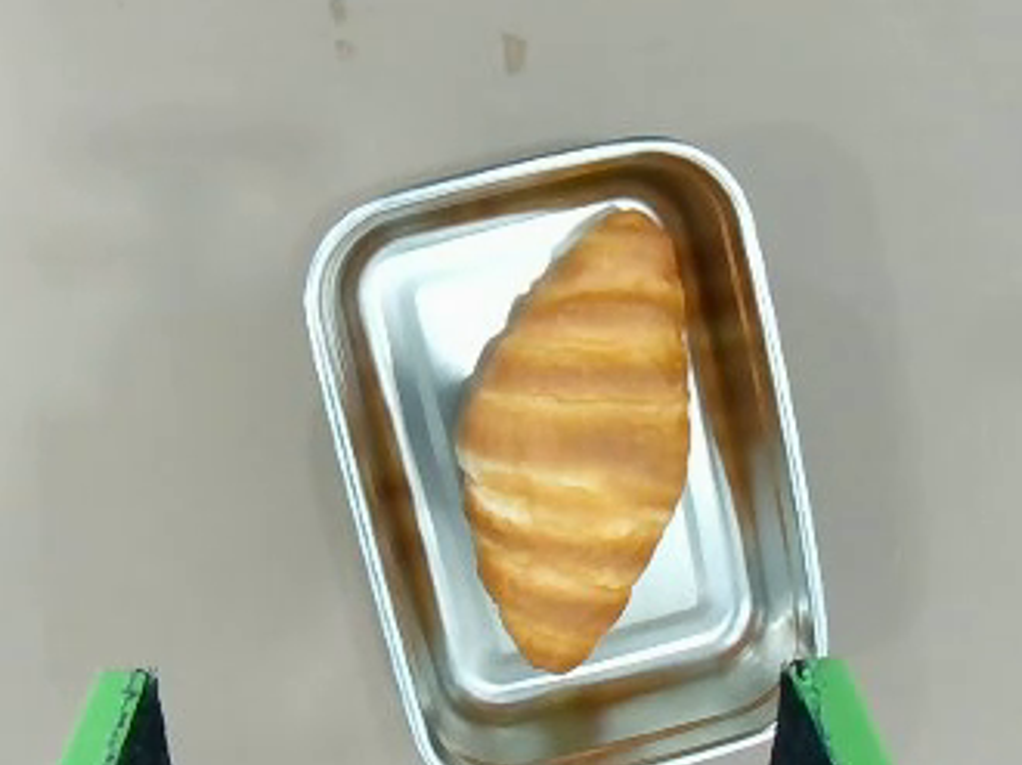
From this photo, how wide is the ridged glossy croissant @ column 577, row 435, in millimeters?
70 mm
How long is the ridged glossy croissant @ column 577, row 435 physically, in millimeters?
135 mm
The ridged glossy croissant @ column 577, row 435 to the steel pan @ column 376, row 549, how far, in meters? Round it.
0.07 m
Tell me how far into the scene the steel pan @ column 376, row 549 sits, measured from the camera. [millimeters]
342 mm
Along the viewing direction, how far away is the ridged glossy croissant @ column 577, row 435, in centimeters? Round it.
32 cm
